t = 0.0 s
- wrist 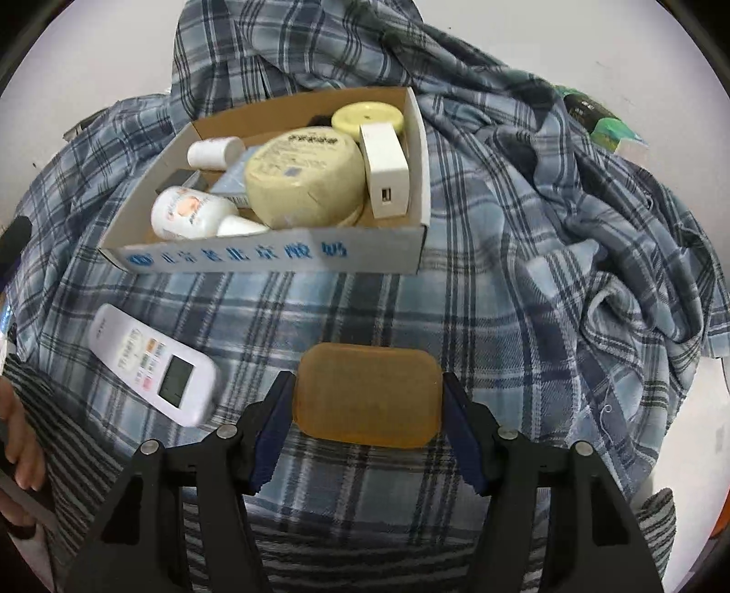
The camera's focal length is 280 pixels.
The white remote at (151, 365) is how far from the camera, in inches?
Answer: about 4.8 inches
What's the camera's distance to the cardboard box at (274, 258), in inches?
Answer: about 5.7 inches
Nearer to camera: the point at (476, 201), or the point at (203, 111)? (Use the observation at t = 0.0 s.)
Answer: the point at (476, 201)
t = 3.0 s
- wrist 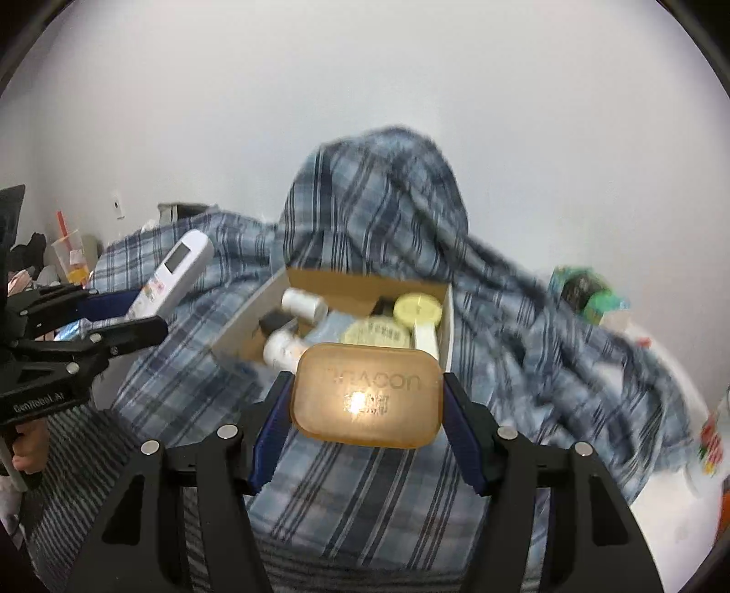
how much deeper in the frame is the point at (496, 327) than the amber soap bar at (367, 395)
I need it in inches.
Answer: about 8.0 inches
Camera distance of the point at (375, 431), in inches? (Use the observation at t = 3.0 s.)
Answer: about 4.0 inches
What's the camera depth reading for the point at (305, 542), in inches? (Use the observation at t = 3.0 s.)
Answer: about 5.8 inches
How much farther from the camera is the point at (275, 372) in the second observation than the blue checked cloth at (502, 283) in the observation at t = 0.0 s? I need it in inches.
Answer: 4.6 inches
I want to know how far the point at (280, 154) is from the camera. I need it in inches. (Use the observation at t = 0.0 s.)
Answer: about 5.5 inches
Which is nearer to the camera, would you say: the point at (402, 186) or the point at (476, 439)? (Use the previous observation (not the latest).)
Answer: the point at (476, 439)
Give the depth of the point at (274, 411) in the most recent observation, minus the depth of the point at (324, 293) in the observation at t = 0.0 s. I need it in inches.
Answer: -2.5 inches
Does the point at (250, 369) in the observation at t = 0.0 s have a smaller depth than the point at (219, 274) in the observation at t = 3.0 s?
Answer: yes
